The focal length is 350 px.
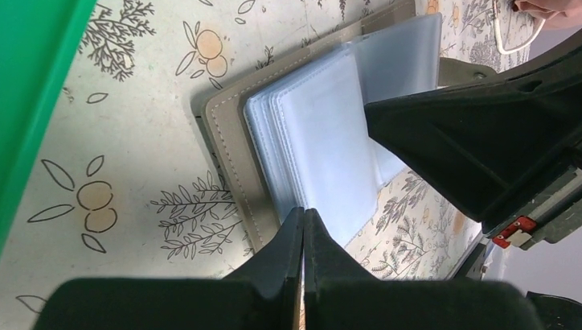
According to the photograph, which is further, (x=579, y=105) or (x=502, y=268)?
(x=502, y=268)

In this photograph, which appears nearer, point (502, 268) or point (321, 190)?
point (321, 190)

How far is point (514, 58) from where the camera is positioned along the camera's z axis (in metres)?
0.415

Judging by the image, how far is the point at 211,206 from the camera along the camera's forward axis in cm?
13.5

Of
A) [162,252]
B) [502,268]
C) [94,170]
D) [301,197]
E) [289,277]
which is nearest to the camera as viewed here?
[289,277]

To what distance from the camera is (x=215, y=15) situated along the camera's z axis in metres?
0.121

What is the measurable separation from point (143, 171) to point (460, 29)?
0.895 feet

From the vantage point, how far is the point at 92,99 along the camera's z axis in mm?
99

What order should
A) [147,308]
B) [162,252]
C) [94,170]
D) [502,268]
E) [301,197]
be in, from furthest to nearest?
[502,268]
[301,197]
[162,252]
[94,170]
[147,308]

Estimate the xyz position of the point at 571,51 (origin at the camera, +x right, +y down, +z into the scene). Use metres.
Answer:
(0.119, -0.048, 0.139)

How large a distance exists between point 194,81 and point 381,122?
0.316 feet

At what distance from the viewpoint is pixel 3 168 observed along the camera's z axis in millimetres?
61

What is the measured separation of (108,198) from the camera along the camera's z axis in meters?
0.107

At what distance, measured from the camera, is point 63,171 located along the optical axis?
0.098 meters

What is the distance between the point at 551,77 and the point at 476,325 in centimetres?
14.3

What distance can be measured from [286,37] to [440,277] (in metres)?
0.332

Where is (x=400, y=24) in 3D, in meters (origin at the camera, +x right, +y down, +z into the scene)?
(0.058, -0.074, 0.179)

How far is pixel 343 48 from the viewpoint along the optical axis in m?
0.156

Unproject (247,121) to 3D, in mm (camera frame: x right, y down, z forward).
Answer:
(-16, -16, 132)

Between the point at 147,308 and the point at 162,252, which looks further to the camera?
the point at 162,252

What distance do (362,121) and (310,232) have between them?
77mm

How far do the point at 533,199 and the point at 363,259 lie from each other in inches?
4.68

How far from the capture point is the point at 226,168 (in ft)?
0.437
